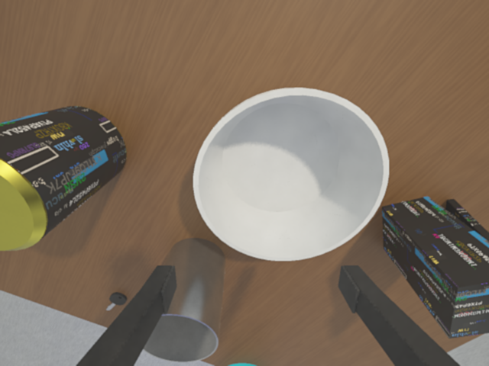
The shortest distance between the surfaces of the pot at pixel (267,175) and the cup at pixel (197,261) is 54 mm.
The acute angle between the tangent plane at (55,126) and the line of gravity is 0 deg.
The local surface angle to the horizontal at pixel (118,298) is 3 deg.
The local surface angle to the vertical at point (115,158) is 0 deg.
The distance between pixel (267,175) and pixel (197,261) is 117 mm.
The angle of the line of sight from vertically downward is 27 deg.
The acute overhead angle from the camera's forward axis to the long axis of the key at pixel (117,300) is 33 deg.
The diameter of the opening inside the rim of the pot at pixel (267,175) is 140 mm.
